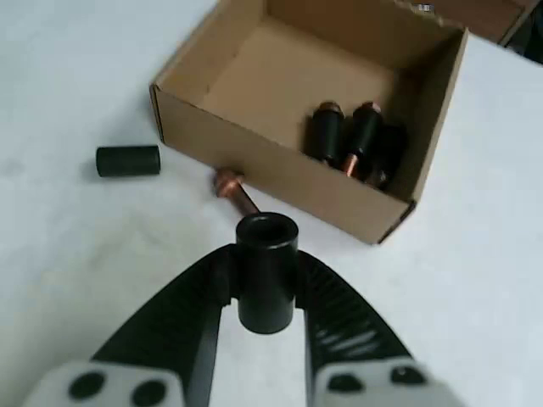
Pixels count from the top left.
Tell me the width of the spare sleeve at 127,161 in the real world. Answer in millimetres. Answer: 18 mm wide.
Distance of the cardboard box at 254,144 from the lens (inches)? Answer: Close to 8.3 in.
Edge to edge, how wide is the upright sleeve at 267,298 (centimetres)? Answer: Approximately 2.0 cm.
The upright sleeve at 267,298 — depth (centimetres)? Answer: I'd estimate 12.9 cm.
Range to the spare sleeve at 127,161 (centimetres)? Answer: The camera is 22.6 cm from the spare sleeve at 127,161.
